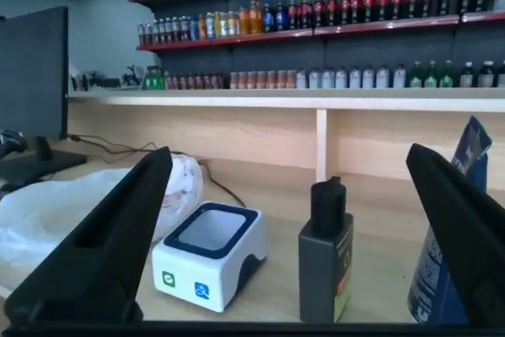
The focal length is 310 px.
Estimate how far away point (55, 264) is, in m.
0.069
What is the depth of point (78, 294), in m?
0.062
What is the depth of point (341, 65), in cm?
203.9
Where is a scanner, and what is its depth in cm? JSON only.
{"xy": [209, 255], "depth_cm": 31.8}
